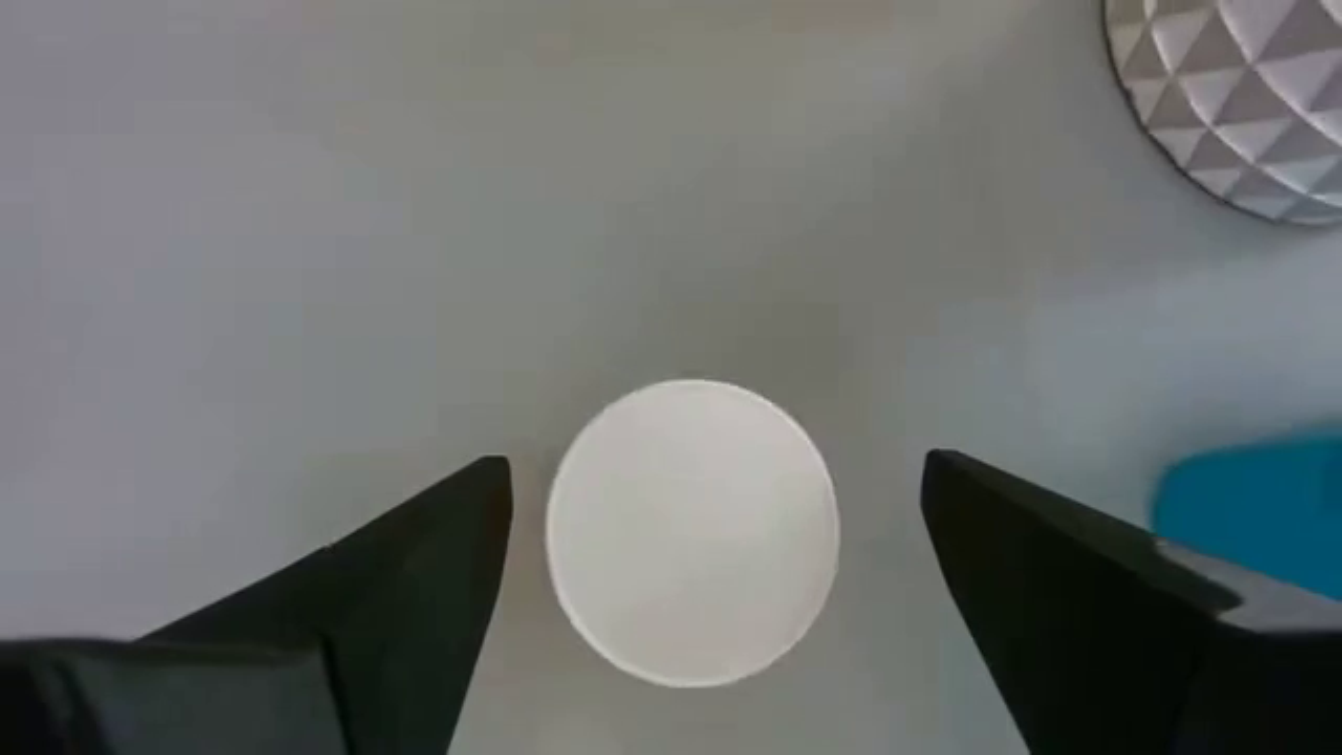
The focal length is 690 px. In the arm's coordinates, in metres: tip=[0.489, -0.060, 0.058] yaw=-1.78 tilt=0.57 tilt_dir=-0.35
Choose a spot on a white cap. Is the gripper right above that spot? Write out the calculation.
White cap: at (693, 531)
Where the gripper would land: (733, 488)
Gap right in the picture ≈ -0.008 m
Gap up in the picture ≈ -0.007 m
Picture right, in the arm's axes = (cos(yaw), sin(yaw)) = (cos(-1.78), sin(-1.78)) = (-0.208, -0.978)
Picture up, in the arm's axes = (-sin(yaw), cos(yaw)) = (0.978, -0.208)
Move = gap right * picture right + gap up * picture up = -0.008 * (-0.208, -0.978) + (-0.007) * (0.978, -0.208) = (-0.005, 0.009) m
Target = tip + move = (0.489, -0.060) + (-0.005, 0.009) = (0.484, -0.051) m
Distance to move = sqrt((-0.005)^2 + 0.009^2) = 0.010 m
Lined up (within 0.02 m)? 0.010 < 0.02, so yes
